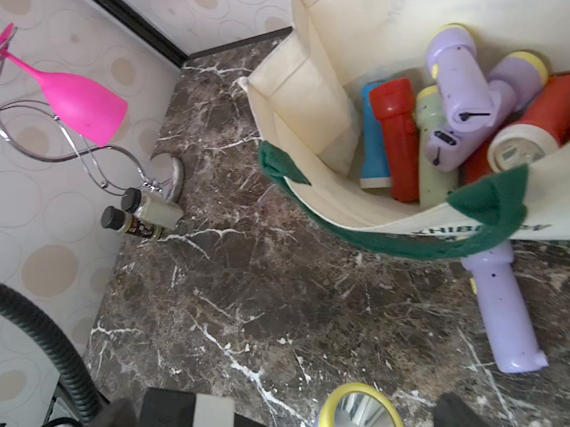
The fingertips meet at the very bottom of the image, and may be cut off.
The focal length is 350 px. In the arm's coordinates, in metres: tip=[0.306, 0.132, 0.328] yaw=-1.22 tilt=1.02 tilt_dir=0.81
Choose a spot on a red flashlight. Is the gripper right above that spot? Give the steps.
Red flashlight: pixel (393, 97)
Spot straight below the gripper: (483, 391)
Gap right in the image ≈ -0.018 m
Gap up in the image ≈ 0.261 m
Image right, in the arm's axes = (cos(yaw), sin(yaw)) = (cos(-1.22), sin(-1.22)) = (0.344, -0.939)
Image up, in the arm's axes = (-sin(yaw), cos(yaw)) = (0.939, 0.344)
Move = gap right * image right + gap up * image up = -0.018 * (0.344, -0.939) + 0.261 * (0.939, 0.344) = (0.239, 0.107) m
New position = tip + move = (0.306, 0.132) + (0.239, 0.107) = (0.545, 0.239) m
Distance to move = sqrt(0.239^2 + 0.107^2) = 0.262 m
Lined up (within 0.02 m)? 0.262 >= 0.02, so no
